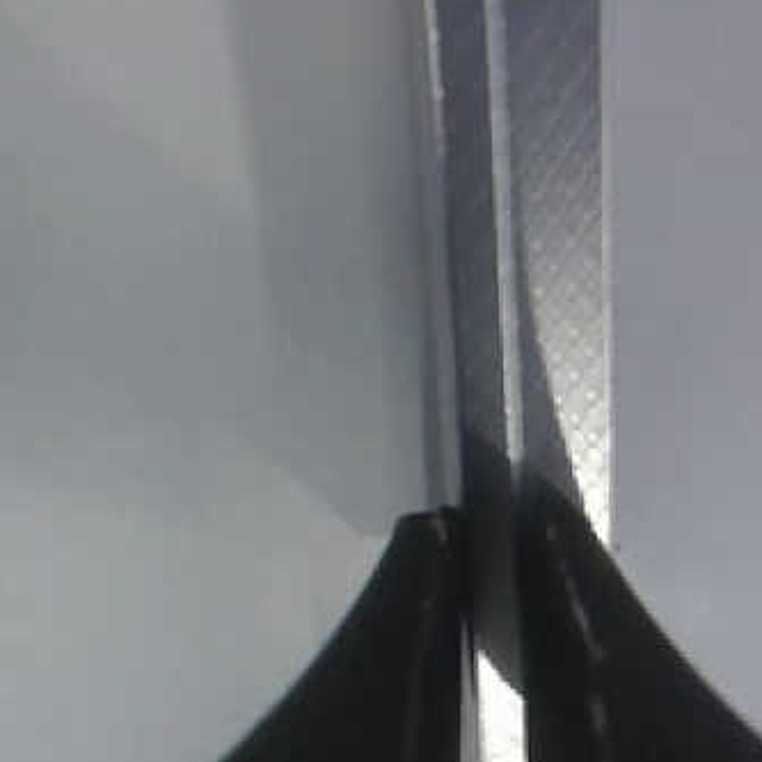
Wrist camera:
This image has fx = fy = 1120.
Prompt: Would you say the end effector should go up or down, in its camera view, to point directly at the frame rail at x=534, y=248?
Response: up

